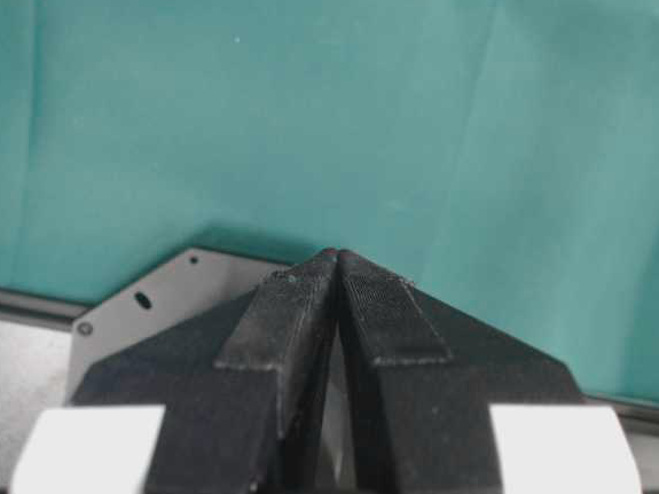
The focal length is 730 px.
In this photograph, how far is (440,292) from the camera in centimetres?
46.0

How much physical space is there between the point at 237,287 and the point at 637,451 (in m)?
0.303

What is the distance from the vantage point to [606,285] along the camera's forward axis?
0.465 m

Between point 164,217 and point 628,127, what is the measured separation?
0.925 ft

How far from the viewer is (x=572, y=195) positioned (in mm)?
445

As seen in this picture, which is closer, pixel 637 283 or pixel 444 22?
pixel 444 22

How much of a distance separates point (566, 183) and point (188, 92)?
0.231 meters

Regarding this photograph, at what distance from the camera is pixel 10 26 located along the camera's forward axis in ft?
1.304

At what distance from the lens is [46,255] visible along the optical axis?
44.1 cm

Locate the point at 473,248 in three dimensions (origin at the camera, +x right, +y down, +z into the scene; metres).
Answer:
(0.090, 0.001, 0.453)

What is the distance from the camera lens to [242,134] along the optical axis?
0.423 m

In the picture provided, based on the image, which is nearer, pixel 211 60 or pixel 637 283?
pixel 211 60

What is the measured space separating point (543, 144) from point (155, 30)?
234mm

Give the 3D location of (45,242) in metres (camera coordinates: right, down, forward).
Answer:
(-0.171, -0.003, 0.438)

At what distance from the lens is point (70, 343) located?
46.4cm

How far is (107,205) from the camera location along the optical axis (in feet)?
1.420

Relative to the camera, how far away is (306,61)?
0.411 meters

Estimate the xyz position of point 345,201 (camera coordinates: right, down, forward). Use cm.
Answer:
(1.0, -2.8, 43.9)

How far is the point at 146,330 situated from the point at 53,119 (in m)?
0.136

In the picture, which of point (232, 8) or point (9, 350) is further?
point (9, 350)

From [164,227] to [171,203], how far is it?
1.6cm
